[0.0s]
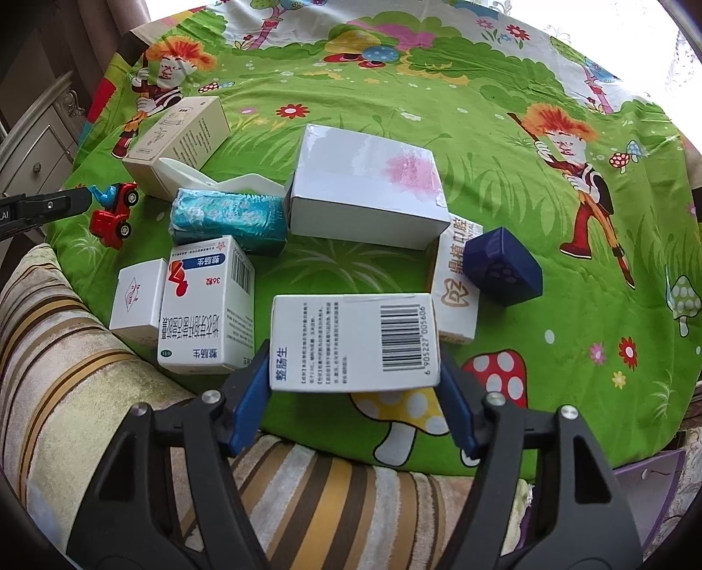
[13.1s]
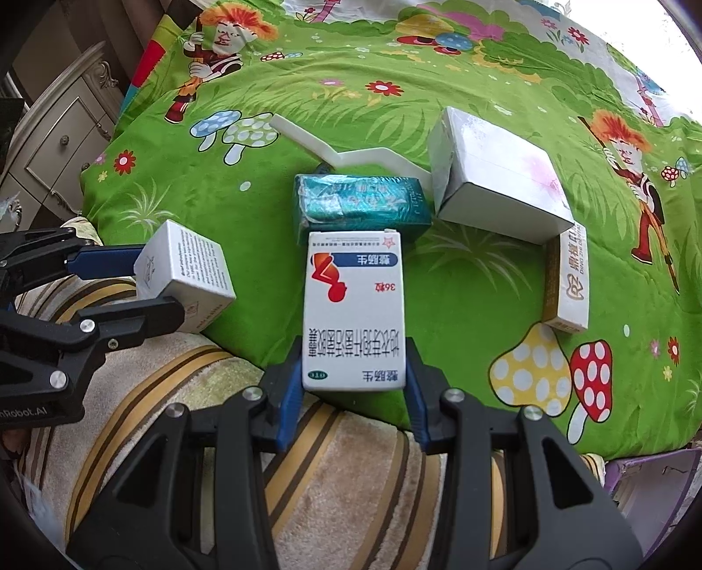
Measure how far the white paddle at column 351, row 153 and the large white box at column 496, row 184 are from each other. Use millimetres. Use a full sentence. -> The distance separating the white paddle at column 351, row 153 and the large white box at column 496, row 184 is roughly 85 millimetres.
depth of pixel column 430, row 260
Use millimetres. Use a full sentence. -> Looking through the camera, pixel column 430, row 260 is about 155 millimetres away.
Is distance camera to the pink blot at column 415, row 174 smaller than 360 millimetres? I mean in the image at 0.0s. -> yes
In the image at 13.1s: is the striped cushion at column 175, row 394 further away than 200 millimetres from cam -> no
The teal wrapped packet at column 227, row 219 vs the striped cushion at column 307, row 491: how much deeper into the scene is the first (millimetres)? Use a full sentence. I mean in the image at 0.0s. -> The teal wrapped packet at column 227, row 219 sits deeper in the scene than the striped cushion at column 307, row 491, by 49 millimetres.
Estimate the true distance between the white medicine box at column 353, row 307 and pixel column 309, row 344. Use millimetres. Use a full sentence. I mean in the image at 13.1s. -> The 3D distance between the white medicine box at column 353, row 307 and pixel column 309, row 344 comes to 23 millimetres.
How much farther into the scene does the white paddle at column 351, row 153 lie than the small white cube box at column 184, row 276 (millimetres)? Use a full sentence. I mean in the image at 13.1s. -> Relative to the camera, the white paddle at column 351, row 153 is deeper than the small white cube box at column 184, row 276 by 48 millimetres.
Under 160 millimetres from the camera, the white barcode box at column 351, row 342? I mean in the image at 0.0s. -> yes
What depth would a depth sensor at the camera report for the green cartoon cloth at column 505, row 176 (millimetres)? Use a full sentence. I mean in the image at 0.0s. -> Seen from the camera, the green cartoon cloth at column 505, row 176 lies at a depth of 207 millimetres.
